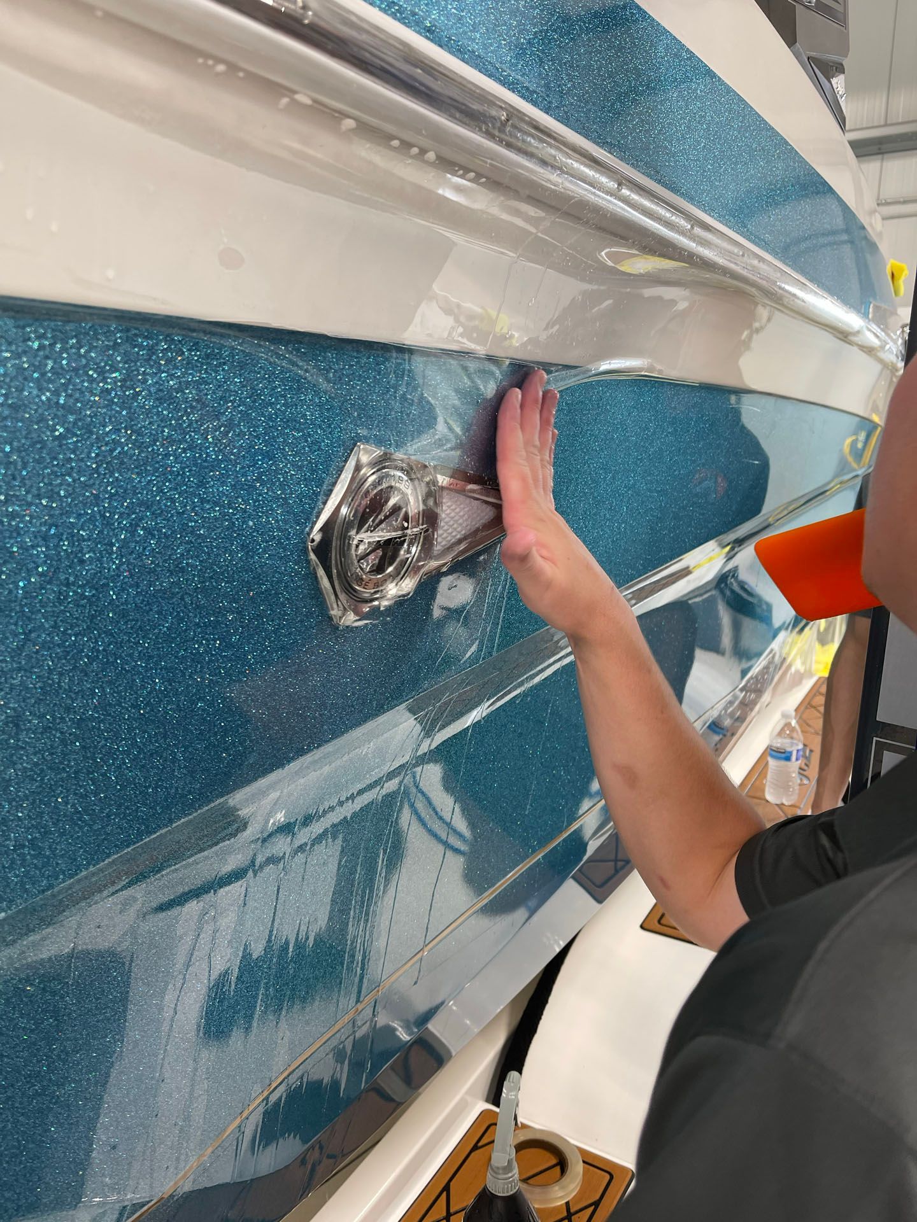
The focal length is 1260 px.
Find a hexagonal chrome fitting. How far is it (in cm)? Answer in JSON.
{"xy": [397, 529], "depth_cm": 103.8}
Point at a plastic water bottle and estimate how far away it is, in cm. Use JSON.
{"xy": [784, 762], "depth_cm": 245.1}
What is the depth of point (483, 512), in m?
1.150
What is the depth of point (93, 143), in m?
0.790
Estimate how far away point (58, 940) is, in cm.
88.0
